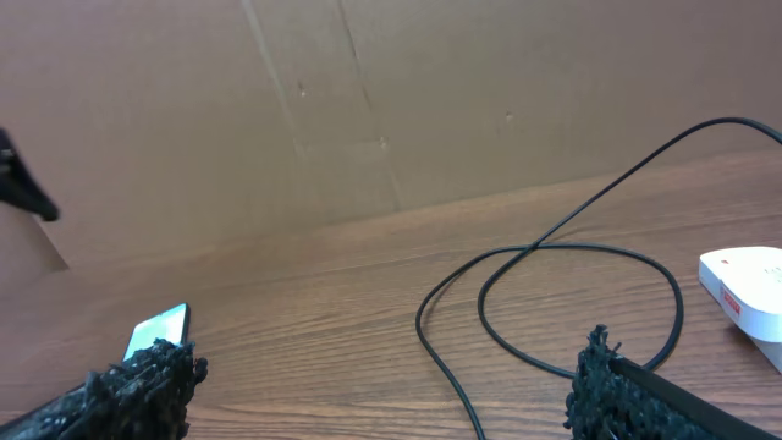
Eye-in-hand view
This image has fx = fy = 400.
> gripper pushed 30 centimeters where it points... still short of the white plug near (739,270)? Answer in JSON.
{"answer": false}
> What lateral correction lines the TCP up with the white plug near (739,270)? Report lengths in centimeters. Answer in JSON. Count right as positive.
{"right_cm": 26.4}
